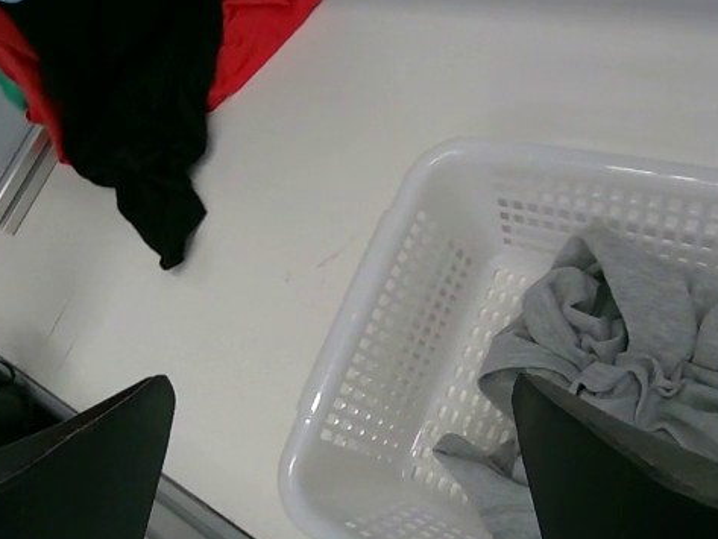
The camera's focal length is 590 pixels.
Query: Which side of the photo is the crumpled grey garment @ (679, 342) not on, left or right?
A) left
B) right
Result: A
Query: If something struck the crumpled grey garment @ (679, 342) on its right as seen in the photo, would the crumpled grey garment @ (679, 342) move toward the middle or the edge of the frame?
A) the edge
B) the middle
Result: B
